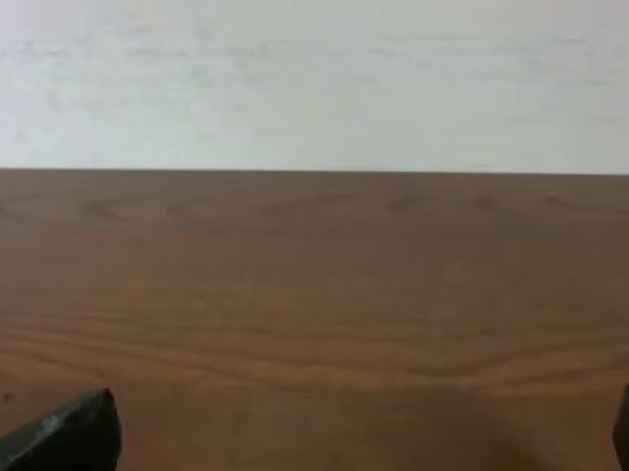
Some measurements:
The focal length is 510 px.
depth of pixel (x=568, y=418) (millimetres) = 284
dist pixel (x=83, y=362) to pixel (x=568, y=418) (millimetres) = 315
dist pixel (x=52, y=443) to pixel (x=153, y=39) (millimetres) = 565
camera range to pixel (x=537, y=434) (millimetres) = 276
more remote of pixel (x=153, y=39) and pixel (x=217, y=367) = pixel (x=153, y=39)
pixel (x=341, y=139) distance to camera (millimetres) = 593
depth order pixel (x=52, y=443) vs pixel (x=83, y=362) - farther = pixel (x=83, y=362)
